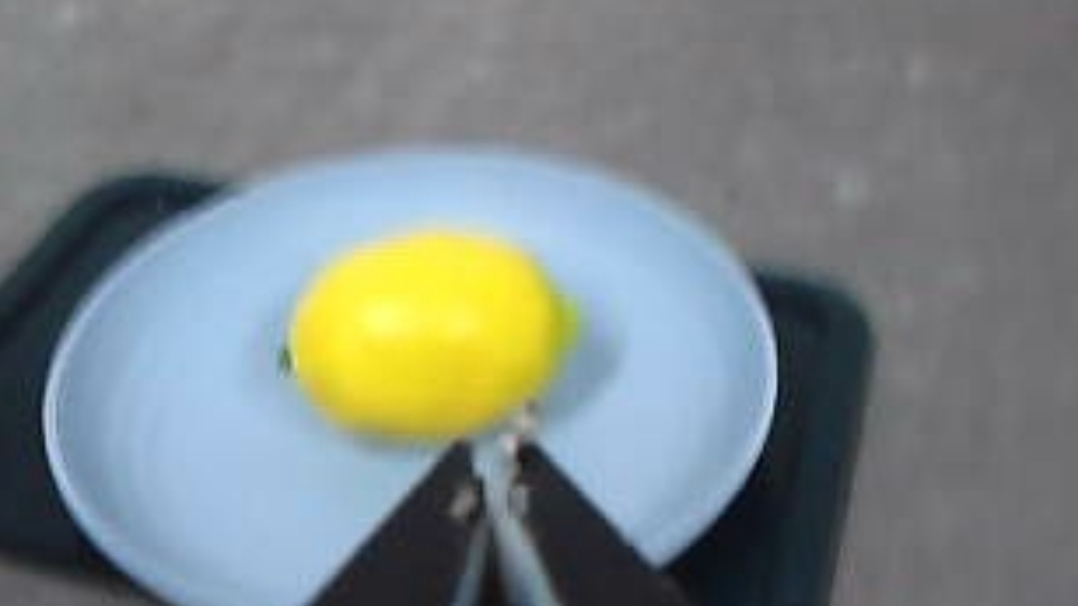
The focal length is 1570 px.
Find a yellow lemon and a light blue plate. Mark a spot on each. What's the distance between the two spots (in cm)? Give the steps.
Yellow lemon: at (432, 331), depth ≈ 41.9 cm
Light blue plate: at (204, 478), depth ≈ 44.0 cm
Gap in the image plane ≈ 7.7 cm
Depth gap = 44.0 − 41.9 = 2.1 cm
Straight-line distance = √(gap in the image plane² + depth gap²) = √(7.7² + 2.1²) = 8.0 cm
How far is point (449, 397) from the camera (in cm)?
42.2
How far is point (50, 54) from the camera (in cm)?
65.4
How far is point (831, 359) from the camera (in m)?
0.475
